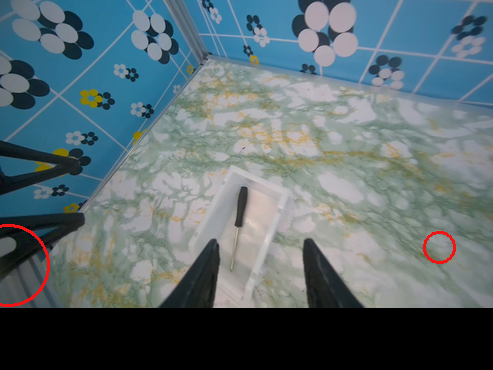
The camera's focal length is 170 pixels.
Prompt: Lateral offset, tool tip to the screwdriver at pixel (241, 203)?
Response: Left 2.7 cm

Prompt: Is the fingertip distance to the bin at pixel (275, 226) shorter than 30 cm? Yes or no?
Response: Yes

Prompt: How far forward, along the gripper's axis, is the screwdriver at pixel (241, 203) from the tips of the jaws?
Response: 20.6 cm

